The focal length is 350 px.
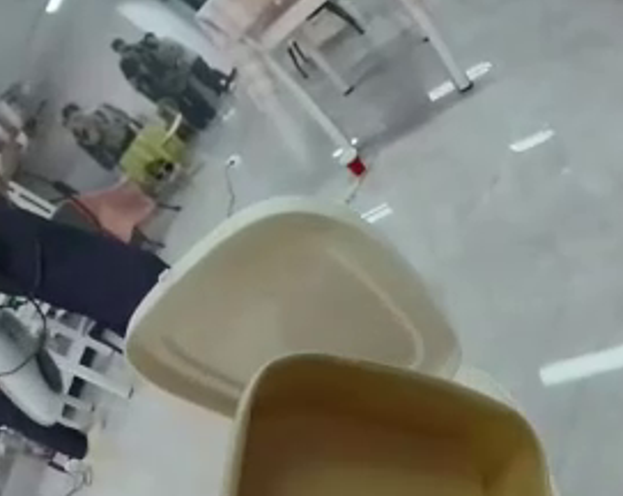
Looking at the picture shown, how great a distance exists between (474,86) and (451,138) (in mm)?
280

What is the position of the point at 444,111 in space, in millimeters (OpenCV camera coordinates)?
(462, -482, 1263)

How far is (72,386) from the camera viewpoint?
2.19 m

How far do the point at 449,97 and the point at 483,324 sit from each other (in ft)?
3.05

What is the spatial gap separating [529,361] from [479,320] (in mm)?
136

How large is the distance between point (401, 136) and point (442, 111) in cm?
16.8

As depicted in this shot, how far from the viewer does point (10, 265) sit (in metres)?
0.64

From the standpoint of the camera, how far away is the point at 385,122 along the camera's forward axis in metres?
1.49

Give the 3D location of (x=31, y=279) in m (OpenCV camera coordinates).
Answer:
(-0.653, 0.030, 0.666)

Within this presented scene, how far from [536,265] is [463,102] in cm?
74.1

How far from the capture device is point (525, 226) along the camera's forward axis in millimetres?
775

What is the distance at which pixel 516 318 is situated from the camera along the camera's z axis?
652 mm

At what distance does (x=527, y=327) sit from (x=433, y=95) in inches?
40.68

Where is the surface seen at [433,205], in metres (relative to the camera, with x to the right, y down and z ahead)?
(0.331, -0.123, 1.005)

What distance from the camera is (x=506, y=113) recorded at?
104.8 centimetres

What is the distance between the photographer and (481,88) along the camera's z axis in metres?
1.21

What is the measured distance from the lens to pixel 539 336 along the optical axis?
601 mm

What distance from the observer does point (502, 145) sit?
982mm
